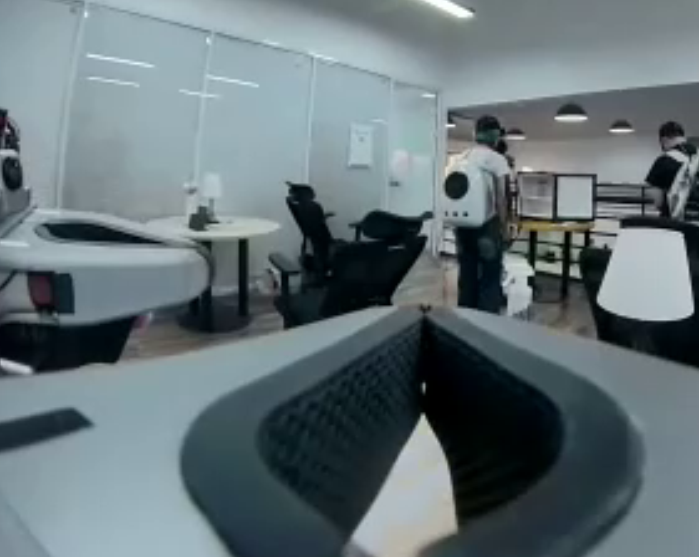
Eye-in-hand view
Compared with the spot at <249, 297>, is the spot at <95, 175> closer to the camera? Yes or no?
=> yes
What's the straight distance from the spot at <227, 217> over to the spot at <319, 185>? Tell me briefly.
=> Just about 3.6 feet.
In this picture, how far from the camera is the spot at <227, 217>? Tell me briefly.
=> Somewhere near 10.9 feet.
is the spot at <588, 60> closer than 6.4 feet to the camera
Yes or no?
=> no
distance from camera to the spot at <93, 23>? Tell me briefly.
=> Somewhere near 7.8 feet.
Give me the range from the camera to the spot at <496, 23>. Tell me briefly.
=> 12.4 feet or so.
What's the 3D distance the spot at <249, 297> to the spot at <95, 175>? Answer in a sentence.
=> I get 5.5 feet.
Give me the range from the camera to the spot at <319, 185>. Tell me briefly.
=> 13.0 feet, roughly.
